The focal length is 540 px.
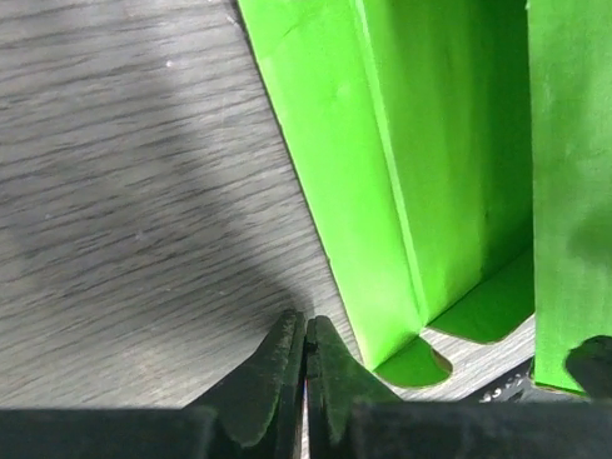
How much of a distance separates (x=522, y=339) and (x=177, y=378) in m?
0.153

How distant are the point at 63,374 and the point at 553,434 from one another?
11.3cm

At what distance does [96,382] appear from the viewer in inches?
4.90

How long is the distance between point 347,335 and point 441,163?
0.192ft

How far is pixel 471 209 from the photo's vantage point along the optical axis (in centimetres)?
16.7

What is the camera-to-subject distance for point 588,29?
0.327ft

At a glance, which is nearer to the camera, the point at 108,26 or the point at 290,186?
the point at 108,26

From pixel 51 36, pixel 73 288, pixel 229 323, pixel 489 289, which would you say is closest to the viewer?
pixel 51 36

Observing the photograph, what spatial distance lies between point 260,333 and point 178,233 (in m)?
0.041

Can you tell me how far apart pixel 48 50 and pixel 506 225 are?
0.143 meters

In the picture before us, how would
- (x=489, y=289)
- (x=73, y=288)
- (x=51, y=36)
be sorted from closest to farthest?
(x=51, y=36), (x=73, y=288), (x=489, y=289)

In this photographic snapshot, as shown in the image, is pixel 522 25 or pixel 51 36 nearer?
pixel 51 36

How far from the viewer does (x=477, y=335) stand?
17.5cm

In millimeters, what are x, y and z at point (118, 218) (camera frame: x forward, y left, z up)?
(110, 38, 2)

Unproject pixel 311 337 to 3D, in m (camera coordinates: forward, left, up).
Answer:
(0.116, -0.001, -0.023)

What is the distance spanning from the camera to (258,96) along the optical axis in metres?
0.115

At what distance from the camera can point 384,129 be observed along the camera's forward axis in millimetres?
136

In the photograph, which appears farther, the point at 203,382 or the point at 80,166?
the point at 203,382

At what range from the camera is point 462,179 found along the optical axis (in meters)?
0.159

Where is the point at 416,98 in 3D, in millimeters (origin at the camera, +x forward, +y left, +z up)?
(137, -28, 33)

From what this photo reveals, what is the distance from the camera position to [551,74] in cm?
10.7

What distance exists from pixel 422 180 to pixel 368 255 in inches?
1.01

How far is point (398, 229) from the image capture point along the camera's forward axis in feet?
0.505
